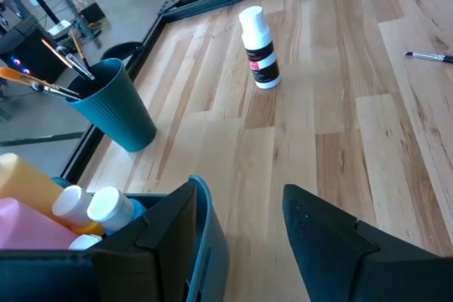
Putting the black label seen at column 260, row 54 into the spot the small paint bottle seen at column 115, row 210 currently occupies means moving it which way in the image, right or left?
left
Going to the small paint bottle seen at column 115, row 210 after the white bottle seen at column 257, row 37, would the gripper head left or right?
left
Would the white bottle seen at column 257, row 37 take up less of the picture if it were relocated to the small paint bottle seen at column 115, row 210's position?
no
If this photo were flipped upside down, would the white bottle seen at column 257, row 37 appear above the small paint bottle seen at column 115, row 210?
no
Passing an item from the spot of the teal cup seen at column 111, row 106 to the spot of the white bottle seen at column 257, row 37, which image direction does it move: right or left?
right
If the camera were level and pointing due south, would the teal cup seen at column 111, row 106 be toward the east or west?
east
